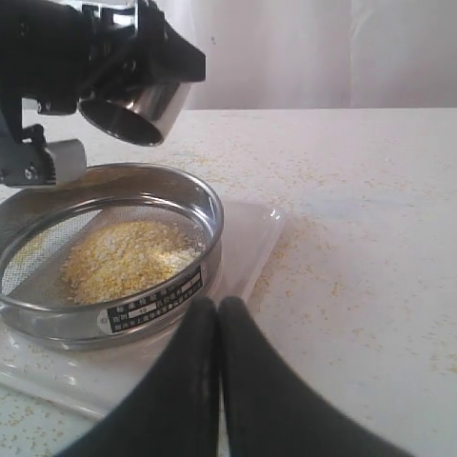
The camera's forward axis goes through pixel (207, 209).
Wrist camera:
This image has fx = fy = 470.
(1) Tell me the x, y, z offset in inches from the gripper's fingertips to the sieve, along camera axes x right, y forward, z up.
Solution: (-6.7, 12.4, 0.1)
